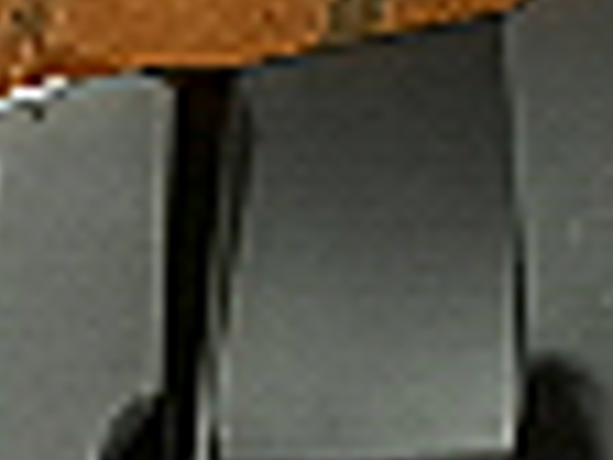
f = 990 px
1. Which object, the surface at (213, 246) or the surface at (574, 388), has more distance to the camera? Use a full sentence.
Of the surface at (213, 246) and the surface at (574, 388), the one farther from the camera is the surface at (213, 246).
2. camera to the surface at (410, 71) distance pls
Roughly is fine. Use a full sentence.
Looking through the camera, the surface at (410, 71) is about 517 mm away.
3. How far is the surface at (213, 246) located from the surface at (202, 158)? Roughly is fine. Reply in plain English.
Straight-line distance, the surface at (213, 246) to the surface at (202, 158): 47 mm.
